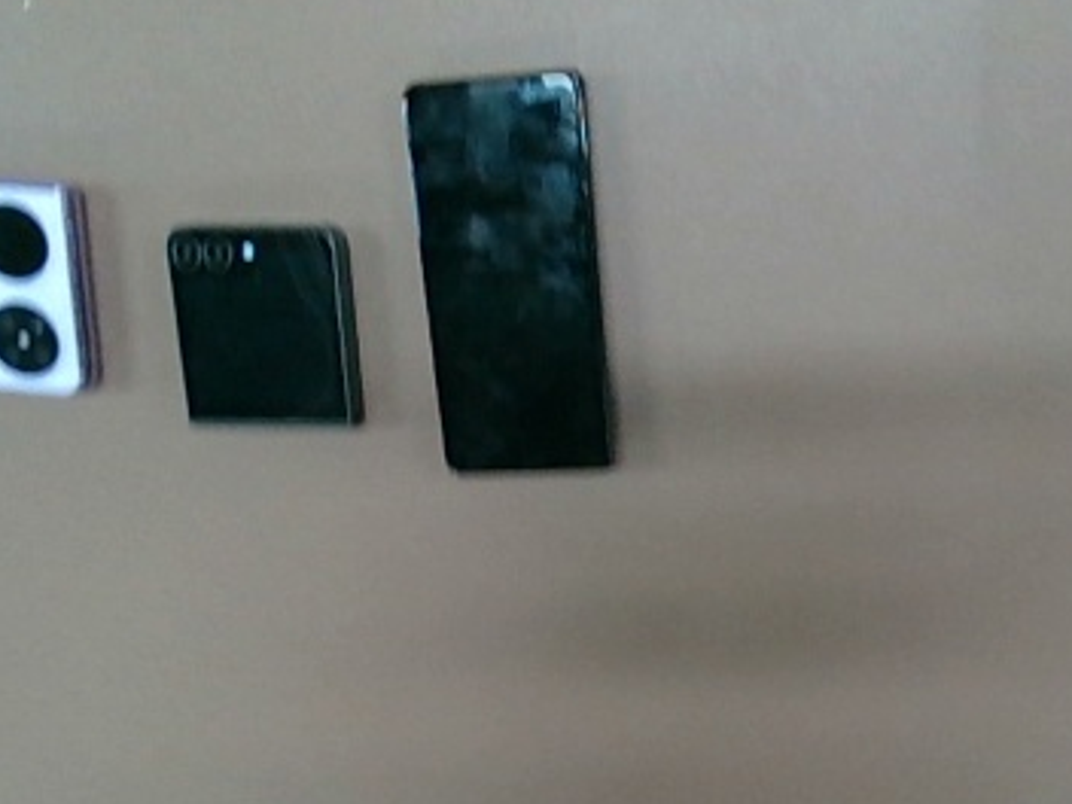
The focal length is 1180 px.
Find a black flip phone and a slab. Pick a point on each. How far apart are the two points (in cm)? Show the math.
Black flip phone: pixel (263, 324), depth ≈ 48.4 cm
Slab: pixel (510, 269), depth ≈ 47.3 cm
Gap in the image plane ≈ 10.5 cm
Depth gap = 48.4 − 47.3 = 1.1 cm
Distance = √(gap in the image plane² + depth gap²) = √(10.5² + 1.1²) = 10.6 cm
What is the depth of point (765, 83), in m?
0.448
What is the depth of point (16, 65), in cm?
47.0
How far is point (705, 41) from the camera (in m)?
0.445
